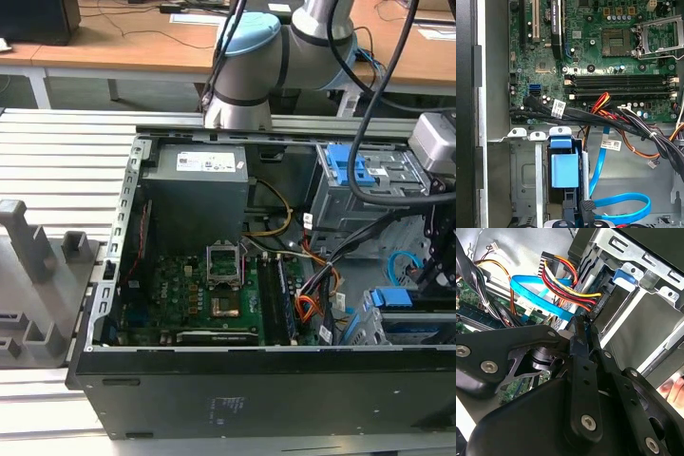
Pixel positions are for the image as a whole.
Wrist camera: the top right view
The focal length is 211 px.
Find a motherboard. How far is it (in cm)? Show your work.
Pixel: (607, 53)
Edges: (509, 61), (675, 61)
Apparent size = 675 − 509 = 166 px
True size ≈ 24.3 cm
Depth = focal length × true size ÷ apparent size = 211 × 24.3 ÷ 166 = 30.9 cm
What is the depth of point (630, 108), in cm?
28.3
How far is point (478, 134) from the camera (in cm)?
15.4
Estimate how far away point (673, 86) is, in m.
0.291
